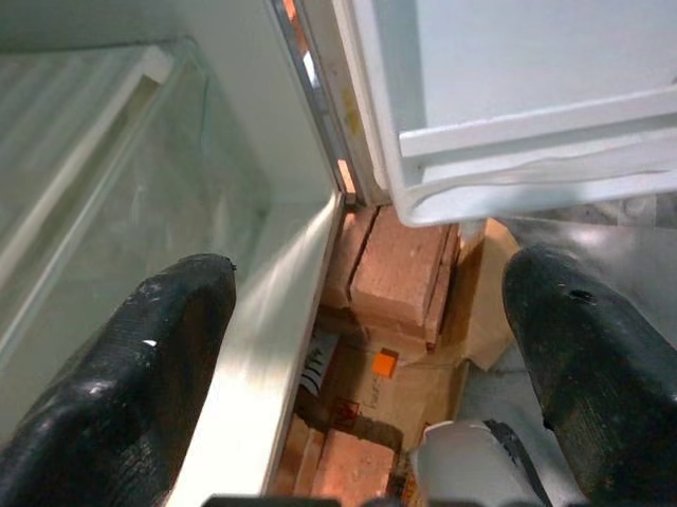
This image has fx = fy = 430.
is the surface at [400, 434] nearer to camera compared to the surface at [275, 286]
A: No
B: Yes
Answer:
A
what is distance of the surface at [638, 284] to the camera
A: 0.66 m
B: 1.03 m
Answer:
A
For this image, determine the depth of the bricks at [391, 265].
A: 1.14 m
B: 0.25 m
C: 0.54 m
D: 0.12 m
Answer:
C
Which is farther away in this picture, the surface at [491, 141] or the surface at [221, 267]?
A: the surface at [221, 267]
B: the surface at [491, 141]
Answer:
B
